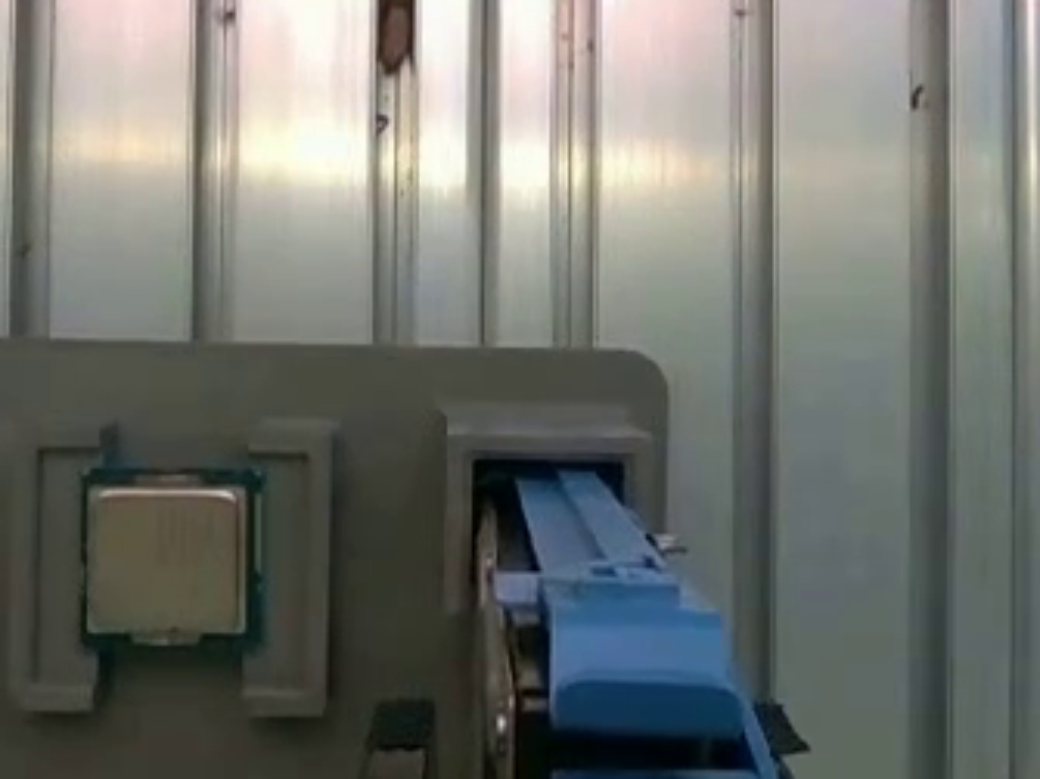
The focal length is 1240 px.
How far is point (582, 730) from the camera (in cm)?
11.6
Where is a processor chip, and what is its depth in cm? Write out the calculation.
Location: (162, 538)
Edges: (167, 476), (167, 643)
Span in pixels = 643 - 476 = 167 px
Actual span ~ 3.4 cm
Depth = focal length * actual span / span in pixels = 1240 * 3.4 / 167 = 25.2 cm
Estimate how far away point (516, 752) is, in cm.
11.9
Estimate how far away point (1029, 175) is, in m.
0.278
